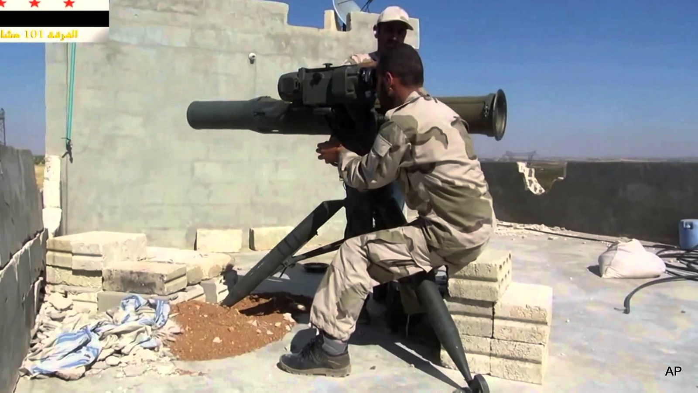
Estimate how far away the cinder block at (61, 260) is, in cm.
444.1
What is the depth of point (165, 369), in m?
3.088
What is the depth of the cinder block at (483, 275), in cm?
309.4
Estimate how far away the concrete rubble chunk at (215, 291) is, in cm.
430.5
